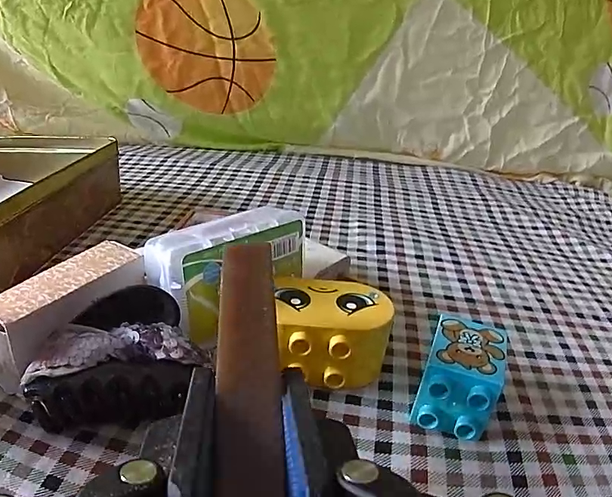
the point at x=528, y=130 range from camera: 19.4 inches
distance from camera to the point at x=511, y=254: 13.3 inches
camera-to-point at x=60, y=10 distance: 16.7 inches
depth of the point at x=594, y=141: 19.4 inches
